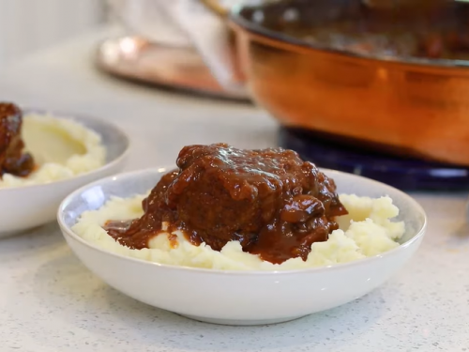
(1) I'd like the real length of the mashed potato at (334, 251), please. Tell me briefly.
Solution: Around 0.189 m long.
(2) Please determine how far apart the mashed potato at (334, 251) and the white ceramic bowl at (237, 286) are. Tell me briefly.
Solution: ~0.070 m
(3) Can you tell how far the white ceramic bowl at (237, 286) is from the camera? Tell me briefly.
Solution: The white ceramic bowl at (237, 286) sits about 0.603 m away.
